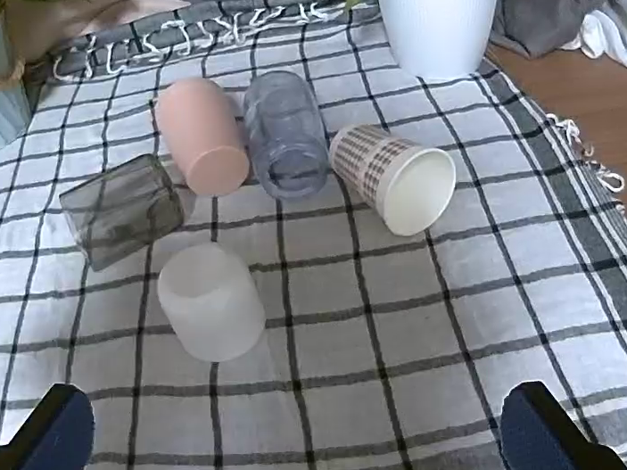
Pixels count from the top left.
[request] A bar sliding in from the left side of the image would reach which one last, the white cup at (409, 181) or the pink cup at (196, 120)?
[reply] The white cup.
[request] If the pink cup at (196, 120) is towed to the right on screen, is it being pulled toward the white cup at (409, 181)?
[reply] Yes.
